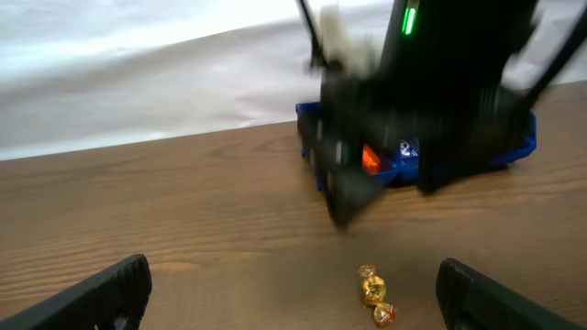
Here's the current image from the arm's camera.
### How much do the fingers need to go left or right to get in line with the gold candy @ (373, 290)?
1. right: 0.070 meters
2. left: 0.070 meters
1.

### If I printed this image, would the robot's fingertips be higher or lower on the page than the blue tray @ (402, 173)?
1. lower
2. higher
1.

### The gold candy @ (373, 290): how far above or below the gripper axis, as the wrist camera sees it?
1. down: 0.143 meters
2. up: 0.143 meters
1.

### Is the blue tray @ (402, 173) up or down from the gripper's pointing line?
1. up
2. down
2.

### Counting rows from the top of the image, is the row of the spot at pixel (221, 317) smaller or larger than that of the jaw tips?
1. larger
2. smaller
1.

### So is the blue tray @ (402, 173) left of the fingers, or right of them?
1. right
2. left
1.

